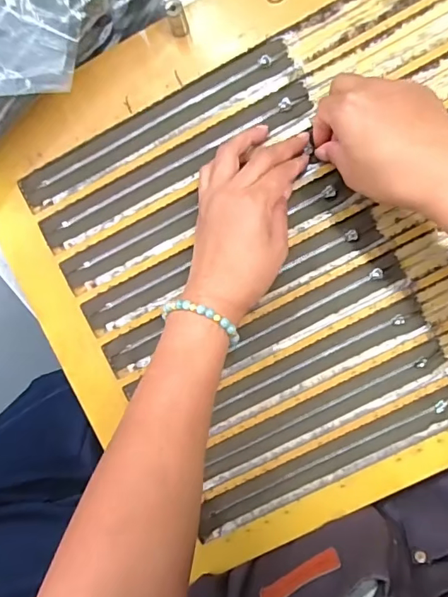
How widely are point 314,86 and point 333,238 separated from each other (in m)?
0.131

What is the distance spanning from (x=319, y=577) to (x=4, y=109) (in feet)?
1.482

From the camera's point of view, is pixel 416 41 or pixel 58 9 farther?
pixel 416 41

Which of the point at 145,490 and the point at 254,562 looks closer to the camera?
the point at 145,490

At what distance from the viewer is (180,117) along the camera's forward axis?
41.8 centimetres

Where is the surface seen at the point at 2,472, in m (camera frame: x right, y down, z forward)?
(-0.204, 0.160, 0.432)

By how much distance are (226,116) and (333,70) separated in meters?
0.098

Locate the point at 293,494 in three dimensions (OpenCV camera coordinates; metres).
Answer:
(0.060, 0.171, 0.402)

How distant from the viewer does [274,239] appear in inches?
14.22

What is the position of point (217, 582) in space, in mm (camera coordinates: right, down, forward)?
(-6, 237, 385)

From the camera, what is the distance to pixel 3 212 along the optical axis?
424 millimetres

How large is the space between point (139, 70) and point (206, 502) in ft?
1.253

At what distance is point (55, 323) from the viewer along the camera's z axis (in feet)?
1.363

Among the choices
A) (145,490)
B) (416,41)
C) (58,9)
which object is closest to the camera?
(145,490)

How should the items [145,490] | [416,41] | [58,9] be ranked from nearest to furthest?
[145,490]
[58,9]
[416,41]

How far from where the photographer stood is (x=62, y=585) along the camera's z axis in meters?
0.244

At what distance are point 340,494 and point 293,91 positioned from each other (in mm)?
348

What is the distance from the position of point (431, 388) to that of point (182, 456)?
0.733ft

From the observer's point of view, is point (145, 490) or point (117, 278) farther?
point (117, 278)

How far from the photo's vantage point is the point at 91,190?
424 mm

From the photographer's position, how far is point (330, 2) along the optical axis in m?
0.402

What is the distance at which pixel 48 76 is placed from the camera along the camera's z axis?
0.326 m

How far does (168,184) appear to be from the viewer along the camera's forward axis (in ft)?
1.370
